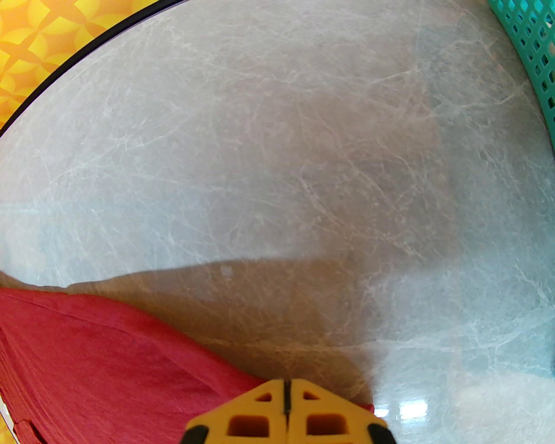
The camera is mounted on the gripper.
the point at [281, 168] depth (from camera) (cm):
13.9
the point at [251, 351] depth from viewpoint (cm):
14.3
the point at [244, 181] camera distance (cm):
14.3
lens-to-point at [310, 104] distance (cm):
13.5
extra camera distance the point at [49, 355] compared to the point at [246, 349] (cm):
2.8
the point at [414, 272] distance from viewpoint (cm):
12.7
